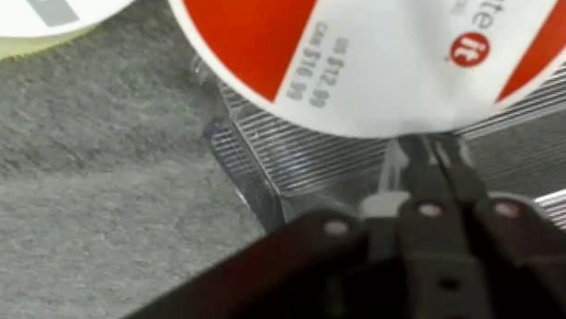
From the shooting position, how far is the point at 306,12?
143mm

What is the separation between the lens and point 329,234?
0.118 m

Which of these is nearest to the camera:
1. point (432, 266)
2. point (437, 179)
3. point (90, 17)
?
point (432, 266)

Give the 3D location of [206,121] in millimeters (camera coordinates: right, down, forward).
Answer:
(-27, -14, 239)

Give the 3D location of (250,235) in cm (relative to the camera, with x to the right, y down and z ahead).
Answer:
(-1.4, 3.3, 29.7)

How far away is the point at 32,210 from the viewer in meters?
0.267

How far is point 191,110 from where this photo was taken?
0.235 metres

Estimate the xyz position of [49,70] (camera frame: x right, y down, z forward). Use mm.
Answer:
(-73, -28, 214)

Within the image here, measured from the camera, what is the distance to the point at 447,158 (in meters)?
0.152

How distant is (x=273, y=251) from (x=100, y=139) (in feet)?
0.468

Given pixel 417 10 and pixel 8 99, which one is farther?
pixel 8 99

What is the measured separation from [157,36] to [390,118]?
0.085 metres

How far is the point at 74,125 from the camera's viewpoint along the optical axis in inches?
9.22

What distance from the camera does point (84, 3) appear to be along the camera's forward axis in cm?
17.2

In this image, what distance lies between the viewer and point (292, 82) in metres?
0.153

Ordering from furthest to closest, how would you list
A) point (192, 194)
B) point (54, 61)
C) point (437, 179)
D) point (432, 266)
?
point (192, 194) > point (54, 61) > point (437, 179) > point (432, 266)

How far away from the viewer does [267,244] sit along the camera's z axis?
116mm

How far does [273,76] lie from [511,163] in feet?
0.506

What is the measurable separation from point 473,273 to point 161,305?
46mm

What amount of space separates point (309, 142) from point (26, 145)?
0.326 ft

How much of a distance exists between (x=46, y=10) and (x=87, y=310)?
193mm

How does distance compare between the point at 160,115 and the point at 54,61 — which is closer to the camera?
the point at 54,61

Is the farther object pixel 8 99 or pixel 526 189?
pixel 526 189
